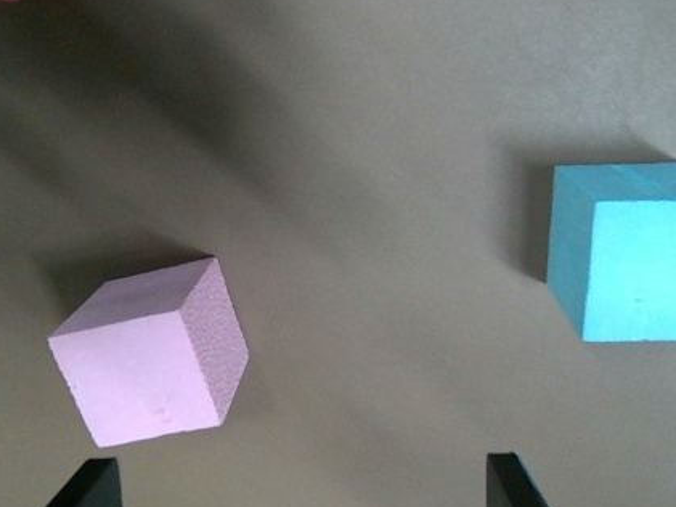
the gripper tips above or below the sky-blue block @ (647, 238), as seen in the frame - below
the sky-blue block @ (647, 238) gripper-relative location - right by 127 mm; up by 50 mm; forward by 78 mm
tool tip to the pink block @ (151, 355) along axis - 98 mm
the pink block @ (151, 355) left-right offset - left by 70 mm
